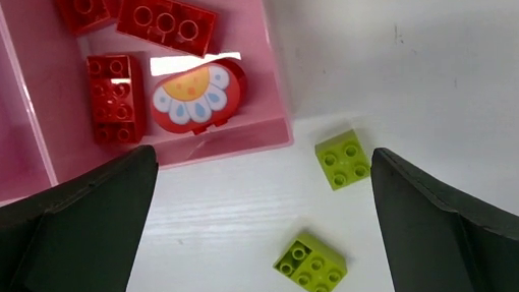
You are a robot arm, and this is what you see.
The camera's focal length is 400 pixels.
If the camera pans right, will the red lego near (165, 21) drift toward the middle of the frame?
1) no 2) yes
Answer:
1
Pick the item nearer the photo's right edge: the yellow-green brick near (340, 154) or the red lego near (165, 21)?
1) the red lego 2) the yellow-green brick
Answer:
2
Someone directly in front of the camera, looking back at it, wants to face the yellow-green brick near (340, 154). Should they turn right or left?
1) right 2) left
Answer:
2
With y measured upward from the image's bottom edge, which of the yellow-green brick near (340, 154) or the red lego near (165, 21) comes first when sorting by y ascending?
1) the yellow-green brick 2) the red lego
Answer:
1
